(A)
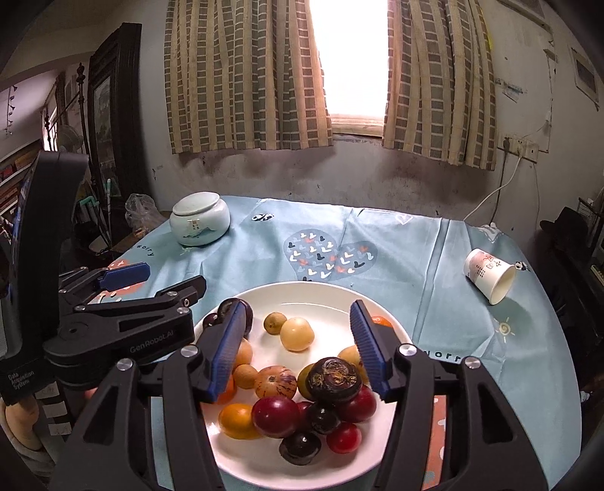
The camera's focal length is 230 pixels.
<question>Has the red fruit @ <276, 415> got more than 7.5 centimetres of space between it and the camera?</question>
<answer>Yep</answer>
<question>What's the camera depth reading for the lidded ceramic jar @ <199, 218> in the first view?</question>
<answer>42.9 centimetres</answer>
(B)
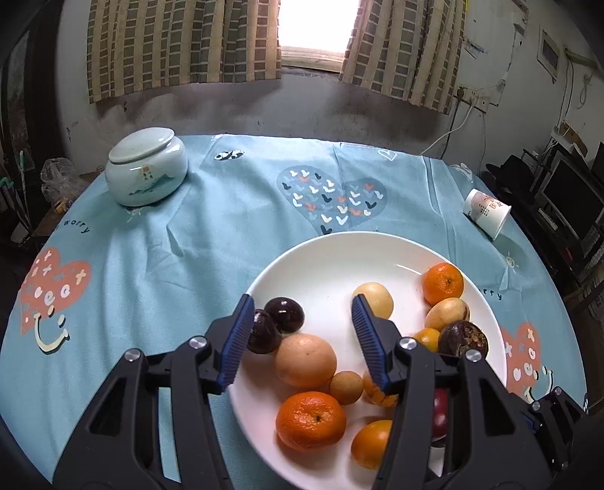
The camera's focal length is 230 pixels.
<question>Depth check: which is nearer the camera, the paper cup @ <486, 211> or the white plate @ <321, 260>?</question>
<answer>The white plate</answer>
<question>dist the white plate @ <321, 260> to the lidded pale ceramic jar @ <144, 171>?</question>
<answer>24.7 centimetres</answer>
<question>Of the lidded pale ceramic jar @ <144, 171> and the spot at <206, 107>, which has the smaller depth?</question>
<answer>The lidded pale ceramic jar @ <144, 171></answer>
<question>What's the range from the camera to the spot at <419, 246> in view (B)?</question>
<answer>23.7 centimetres</answer>
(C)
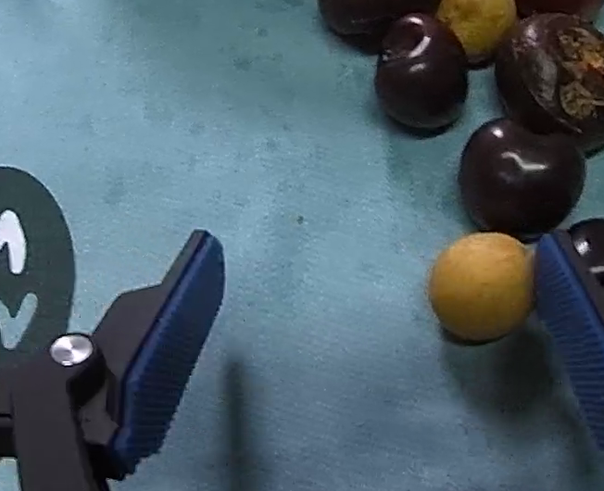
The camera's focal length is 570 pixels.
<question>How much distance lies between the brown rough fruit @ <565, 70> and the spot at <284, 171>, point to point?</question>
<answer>8.3 centimetres</answer>
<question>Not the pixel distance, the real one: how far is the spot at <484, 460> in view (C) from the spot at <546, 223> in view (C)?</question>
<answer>6.0 centimetres</answer>
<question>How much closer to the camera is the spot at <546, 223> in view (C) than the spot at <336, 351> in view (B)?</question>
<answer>4.2 centimetres</answer>
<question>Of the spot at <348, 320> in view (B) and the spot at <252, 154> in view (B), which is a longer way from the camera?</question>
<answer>The spot at <252, 154> in view (B)</answer>
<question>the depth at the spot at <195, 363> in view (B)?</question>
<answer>6.5 centimetres</answer>
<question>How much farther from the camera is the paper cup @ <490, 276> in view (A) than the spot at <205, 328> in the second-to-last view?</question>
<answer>8.5 centimetres</answer>
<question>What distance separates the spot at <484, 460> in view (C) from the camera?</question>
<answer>12.1 centimetres</answer>
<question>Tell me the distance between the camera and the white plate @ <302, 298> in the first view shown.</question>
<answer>30.7 centimetres</answer>
